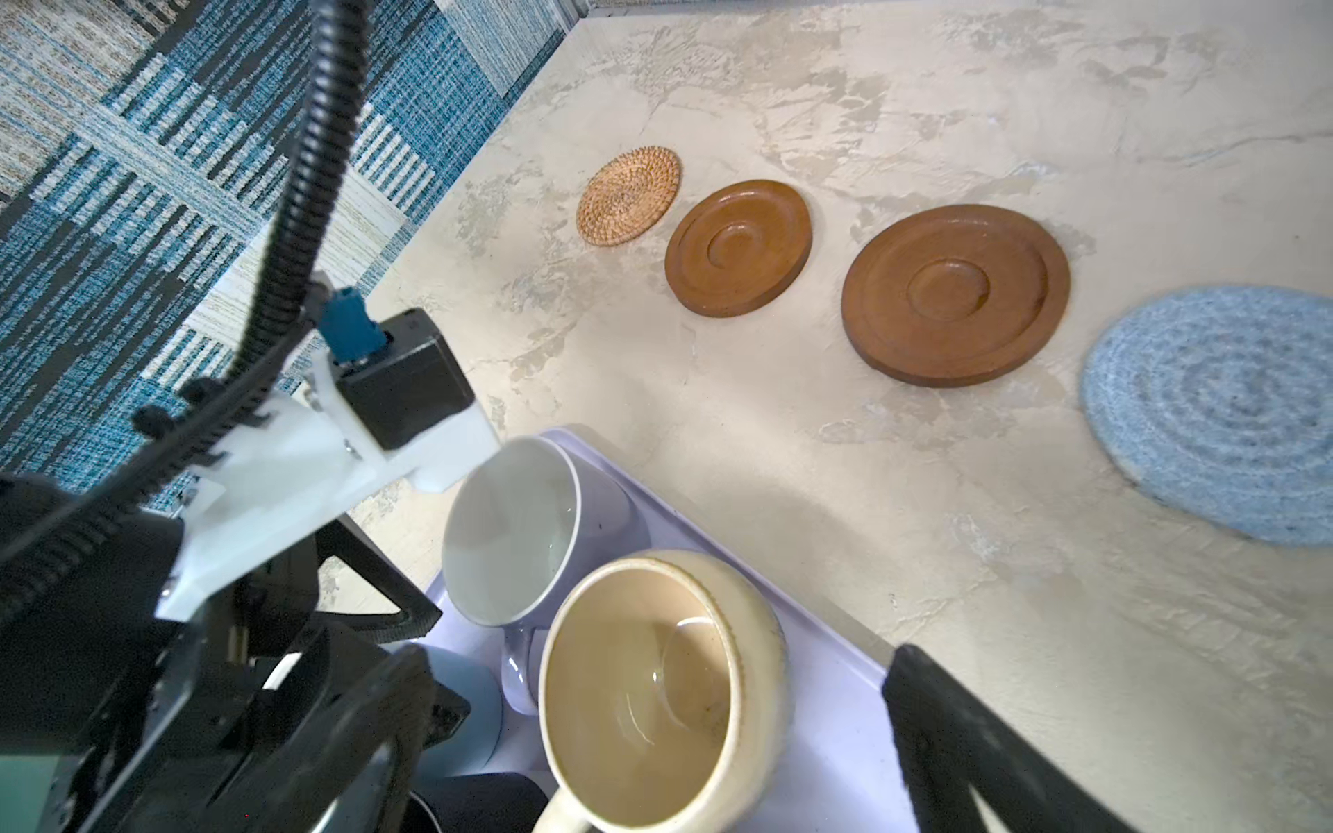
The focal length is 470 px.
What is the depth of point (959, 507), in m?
0.231
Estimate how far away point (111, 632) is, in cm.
11.4
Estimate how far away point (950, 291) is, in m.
0.268
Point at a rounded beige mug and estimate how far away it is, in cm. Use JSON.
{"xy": [664, 695], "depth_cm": 24.2}
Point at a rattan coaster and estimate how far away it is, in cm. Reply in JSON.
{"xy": [632, 189], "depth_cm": 43.2}
